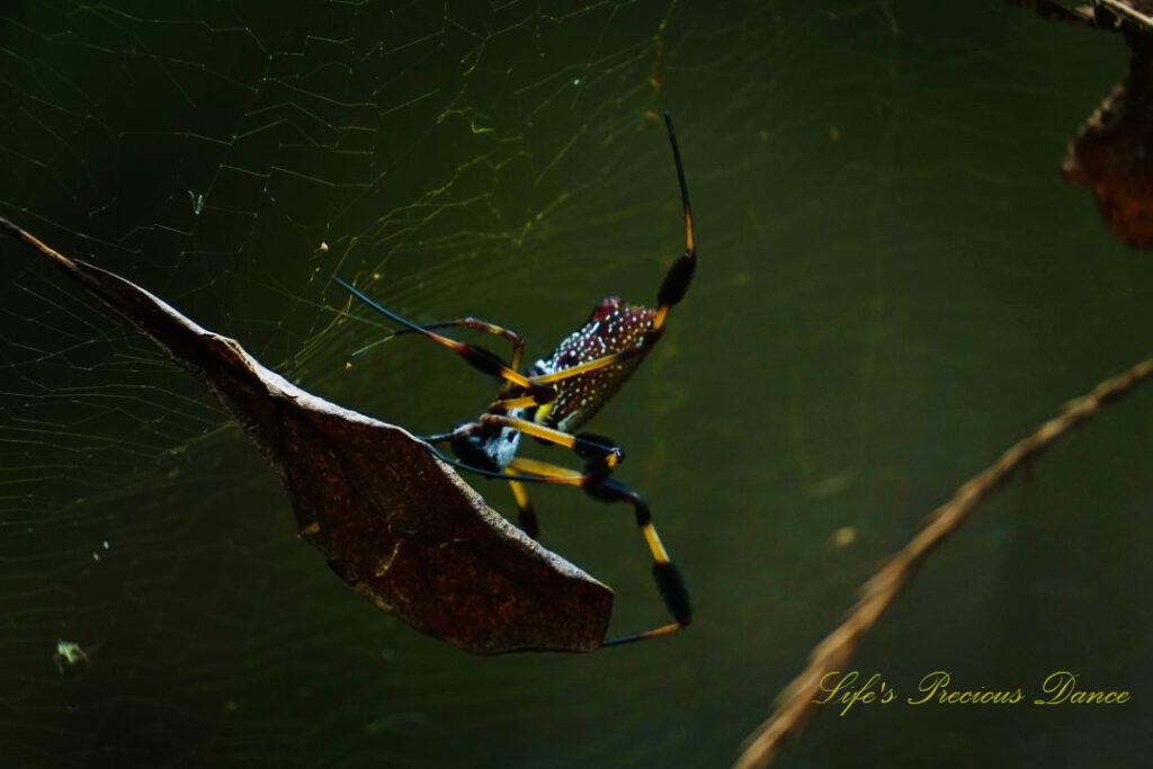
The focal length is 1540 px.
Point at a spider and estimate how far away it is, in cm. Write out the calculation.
Position in the image: (570, 407)
Edge pixels: (607, 642), (667, 112)
Apparent span = √((667 − 607)² + (642 − 112)²) = 533 px
Physical span ≈ 7.5 cm
Distance from the camera = focal length × physical span / apparent span = 1540 × 7.5 / 533 = 21.7 cm
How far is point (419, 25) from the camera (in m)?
0.191
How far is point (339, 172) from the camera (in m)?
0.195
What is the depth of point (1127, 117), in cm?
20.0
